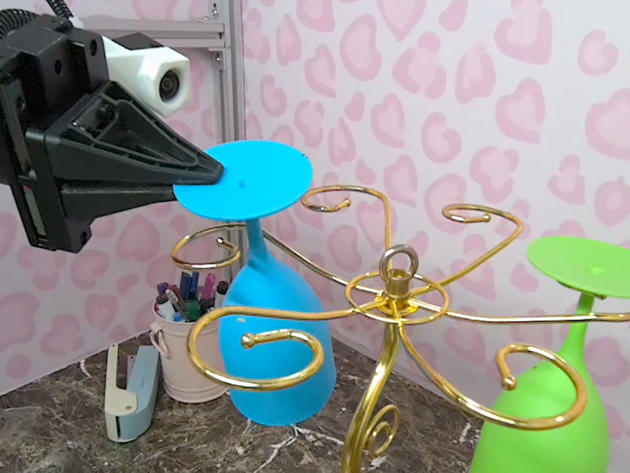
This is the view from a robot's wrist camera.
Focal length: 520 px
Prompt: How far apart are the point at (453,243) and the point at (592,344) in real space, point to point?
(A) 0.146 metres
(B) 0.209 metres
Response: B

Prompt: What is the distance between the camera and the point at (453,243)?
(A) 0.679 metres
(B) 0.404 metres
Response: A

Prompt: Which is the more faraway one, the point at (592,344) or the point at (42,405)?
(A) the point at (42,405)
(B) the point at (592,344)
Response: A

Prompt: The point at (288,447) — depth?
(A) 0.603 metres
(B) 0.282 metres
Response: A

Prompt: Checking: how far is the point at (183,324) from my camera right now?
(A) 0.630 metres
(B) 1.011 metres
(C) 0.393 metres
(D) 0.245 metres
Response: A

